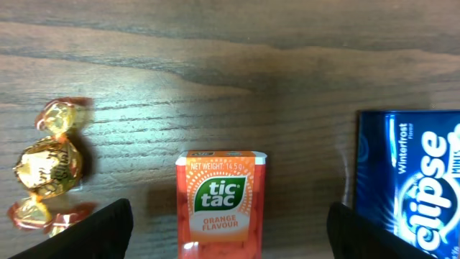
<question>Give me the in-plane correction for aiming the gripper at the gold foil-wrapped candy at column 46, row 169. (Unit: inches) No need to be exact.</question>
<answer>3 to the left, then 1 up</answer>
<question>Give me the in-plane correction for aiming the gripper at the flat blue mint pack at column 413, row 173. (Unit: inches) No need to be exact.</question>
<answer>3 to the right, then 1 up</answer>
<question>Are my finger tips less than 1 in off from the small orange plastic mint box at column 221, row 179?</question>
<answer>yes</answer>
